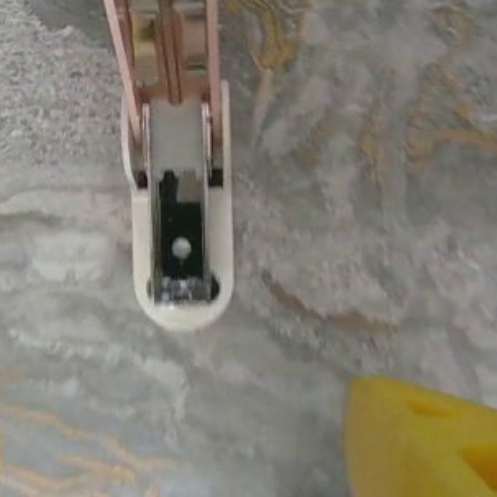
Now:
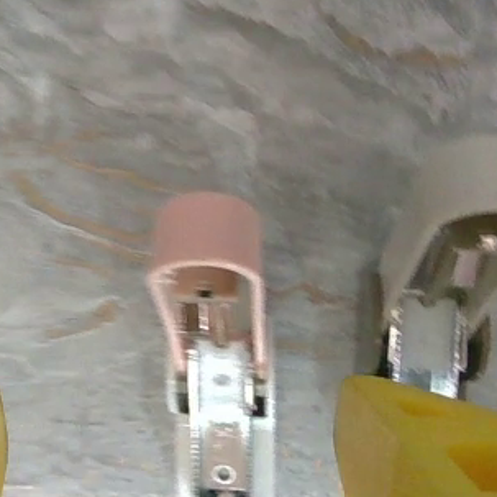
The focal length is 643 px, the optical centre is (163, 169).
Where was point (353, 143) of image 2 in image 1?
[282, 404]
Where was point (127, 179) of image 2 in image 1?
[51, 424]
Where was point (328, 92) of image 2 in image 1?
[260, 350]
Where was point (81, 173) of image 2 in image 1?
[3, 413]
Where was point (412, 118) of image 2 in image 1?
[341, 383]
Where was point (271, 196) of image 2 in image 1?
[197, 451]
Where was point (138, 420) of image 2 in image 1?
out of view
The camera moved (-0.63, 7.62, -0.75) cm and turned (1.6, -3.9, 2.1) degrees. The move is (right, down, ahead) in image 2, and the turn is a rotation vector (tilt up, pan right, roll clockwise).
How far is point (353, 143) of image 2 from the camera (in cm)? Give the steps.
Same point in image 1: (282, 404)
Lens distortion: small
With the camera's turn undone = (282, 404) rotated by (-1.6, 3.9, -2.1) degrees = (339, 423)
Disparity in y = 423 - 143 = 280 px
Pixels from centre = 423 - 169 = 254 px
Depth = (focal length · move down - pixels from centre · move ahead) / disparity = (643 · 7.62 - 254 · (-0.75)) / 280 = (4899.66 - (-190.5)) / 280 = 5090.16 / 280 = 18.2 cm
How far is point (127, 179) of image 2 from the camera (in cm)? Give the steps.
Same point in image 1: (51, 424)
Lens distortion: small
With the camera's turn undone = (51, 424) rotated by (-1.6, 3.9, -2.1) degrees = (104, 446)
Disparity in y = 446 - 179 = 267 px
Pixels from centre = 446 - 169 = 277 px
Depth = (focal length · move down - pixels from centre · move ahead) / disparity = (643 · 7.62 - 277 · (-0.75)) / 267 = (4899.66 - (-207.75)) / 267 = 5107.41 / 267 = 19.1 cm
